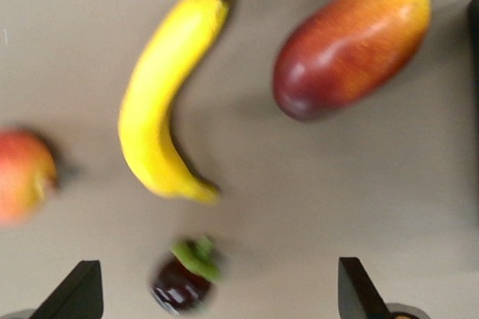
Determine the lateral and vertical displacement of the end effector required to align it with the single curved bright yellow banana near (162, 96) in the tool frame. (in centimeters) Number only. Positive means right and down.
[-5.3, -6.5]
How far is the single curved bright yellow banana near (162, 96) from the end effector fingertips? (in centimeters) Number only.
16.3
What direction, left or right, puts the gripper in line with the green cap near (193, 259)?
left
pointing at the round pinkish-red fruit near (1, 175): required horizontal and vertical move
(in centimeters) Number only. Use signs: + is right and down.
[-18.7, -0.1]
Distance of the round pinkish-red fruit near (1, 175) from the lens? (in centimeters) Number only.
31.9
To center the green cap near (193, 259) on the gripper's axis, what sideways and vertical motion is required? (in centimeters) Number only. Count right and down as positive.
[-4.1, 9.3]
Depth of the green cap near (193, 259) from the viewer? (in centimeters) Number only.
38.2
